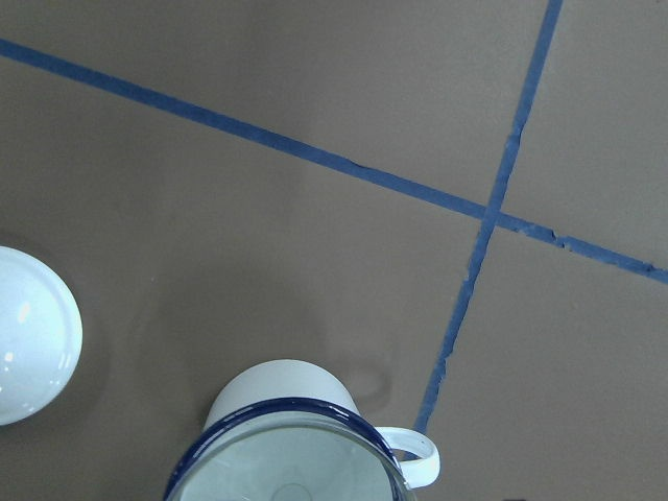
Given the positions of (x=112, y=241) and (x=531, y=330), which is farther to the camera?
(x=531, y=330)

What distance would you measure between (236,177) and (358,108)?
0.298ft

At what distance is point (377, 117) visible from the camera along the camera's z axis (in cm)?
31.6

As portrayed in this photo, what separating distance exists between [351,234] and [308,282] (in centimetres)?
4.2

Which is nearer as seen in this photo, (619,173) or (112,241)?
(112,241)

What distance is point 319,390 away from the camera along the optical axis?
278 millimetres

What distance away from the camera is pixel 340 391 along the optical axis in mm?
303

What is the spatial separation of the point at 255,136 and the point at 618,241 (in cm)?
26.1

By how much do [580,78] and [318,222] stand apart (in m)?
0.206

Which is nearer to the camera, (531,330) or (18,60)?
(18,60)

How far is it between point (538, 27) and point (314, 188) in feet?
0.613

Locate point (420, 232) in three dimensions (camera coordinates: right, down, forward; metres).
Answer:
(0.057, -0.014, 0.323)

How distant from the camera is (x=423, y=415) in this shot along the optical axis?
0.329 m

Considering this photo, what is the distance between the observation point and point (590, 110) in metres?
0.333

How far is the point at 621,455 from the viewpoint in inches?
13.69

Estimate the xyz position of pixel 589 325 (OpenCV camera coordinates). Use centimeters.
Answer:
(18.0, 5.1, 34.1)

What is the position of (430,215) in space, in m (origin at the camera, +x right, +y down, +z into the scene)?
(0.064, -0.025, 0.323)

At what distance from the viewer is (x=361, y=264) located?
0.319 metres

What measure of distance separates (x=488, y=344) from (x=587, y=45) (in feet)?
0.709

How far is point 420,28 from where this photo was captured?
31.7 centimetres

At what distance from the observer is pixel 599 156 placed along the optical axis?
33.6 centimetres
